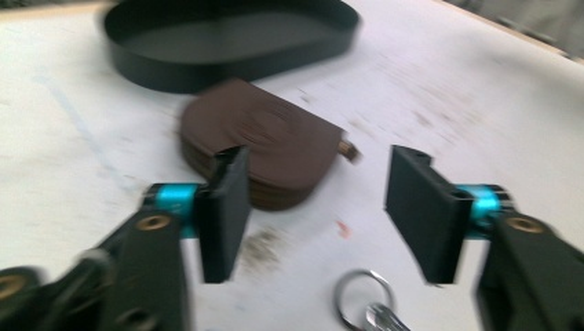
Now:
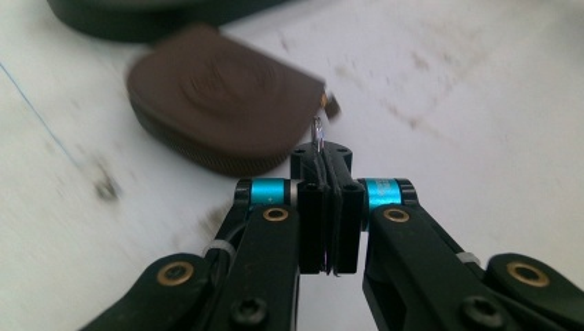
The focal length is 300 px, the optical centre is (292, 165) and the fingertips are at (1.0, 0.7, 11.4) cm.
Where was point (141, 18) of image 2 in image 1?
[189, 72]
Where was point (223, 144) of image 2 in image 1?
[261, 176]
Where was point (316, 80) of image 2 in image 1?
[337, 127]
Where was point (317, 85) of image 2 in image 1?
[338, 131]
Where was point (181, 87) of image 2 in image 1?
[223, 127]
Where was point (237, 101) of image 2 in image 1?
[271, 141]
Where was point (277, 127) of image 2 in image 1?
[306, 164]
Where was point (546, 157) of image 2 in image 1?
[542, 205]
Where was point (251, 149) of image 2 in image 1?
[284, 182]
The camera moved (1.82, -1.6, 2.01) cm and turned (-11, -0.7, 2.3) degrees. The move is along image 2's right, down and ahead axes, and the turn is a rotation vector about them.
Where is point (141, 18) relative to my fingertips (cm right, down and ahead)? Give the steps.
Match in image 1: (189, 72)
Lens distortion: small
With the camera's turn undone = (189, 72) rotated by (11, 0.7, -2.3) degrees = (180, 9)
Disparity in x = 180 - 141 = 39 px
Pixels from centre = 180 - 292 = -112 px
Depth = (focal length * move right - pixels from centre * move ahead) / disparity = (300 * 1.82 - (-112) * 2.01) / 39 = (546 - (-225.12)) / 39 = 771.12 / 39 = 19.8 cm
Right of the camera ≈ -10.1 cm
Down from the camera ≈ -9.8 cm
Offset = (right, down, depth) - fingertips = (-10.1, -9.8, 19.8) - (1.0, 0.7, 11.4) = (-11.1, -10.5, 8.4) cm
Between the fingers? no
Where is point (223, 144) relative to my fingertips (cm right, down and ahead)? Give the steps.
Match in image 1: (261, 176)
Lens distortion: small
With the camera's turn undone = (261, 176) rotated by (11, 0.7, -2.3) degrees = (264, 119)
Disparity in x = 264 - 223 = 41 px
Pixels from centre = 264 - 292 = -28 px
Depth = (focal length * move right - pixels from centre * move ahead) / disparity = (300 * 1.82 - (-28) * 2.01) / 41 = (546 - (-56.28)) / 41 = 602.28 / 41 = 14.7 cm
Right of the camera = (x - centre x) * depth / focal length = (223 - 292) * 14.7 / 300 = -3.4 cm
Down from the camera = (y - centre y) * depth / focal length = (144 - 165) * 14.7 / 300 = -1.0 cm
Offset = (right, down, depth) - fingertips = (-3.4, -1.0, 14.7) - (1.0, 0.7, 11.4) = (-4.4, -1.7, 3.3) cm
Between the fingers? no
